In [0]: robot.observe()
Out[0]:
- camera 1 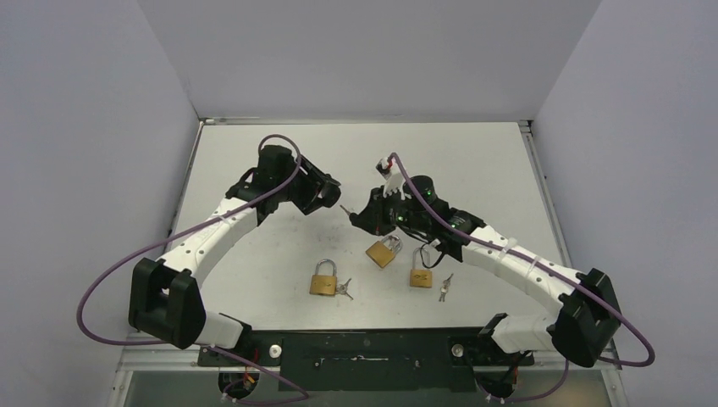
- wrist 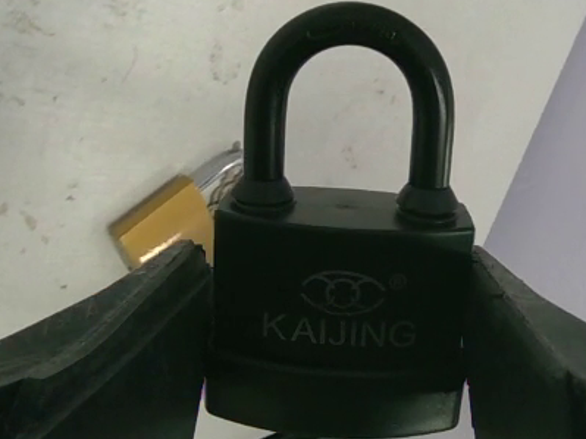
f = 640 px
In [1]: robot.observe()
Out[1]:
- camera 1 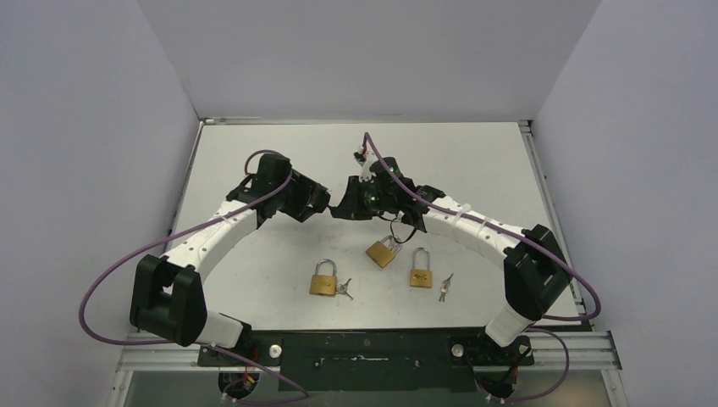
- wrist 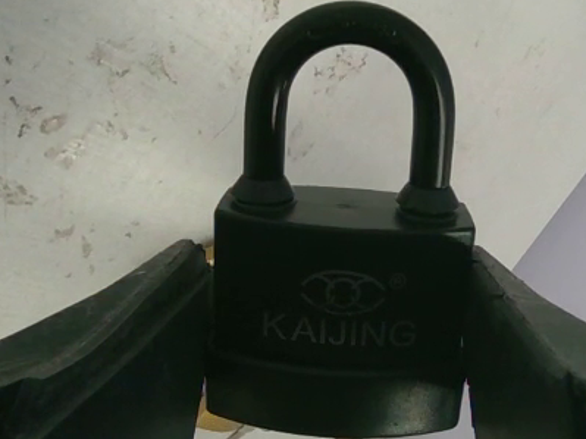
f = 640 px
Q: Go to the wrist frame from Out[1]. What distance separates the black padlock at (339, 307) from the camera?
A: From the look of it, the black padlock at (339, 307) is 126mm from the camera.
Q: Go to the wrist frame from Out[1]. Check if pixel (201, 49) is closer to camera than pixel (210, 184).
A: Yes
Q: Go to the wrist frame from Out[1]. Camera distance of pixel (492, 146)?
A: Pixel (492, 146) is at a depth of 519mm.
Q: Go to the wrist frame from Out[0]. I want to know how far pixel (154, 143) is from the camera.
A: The distance from the camera to pixel (154, 143) is 334mm.
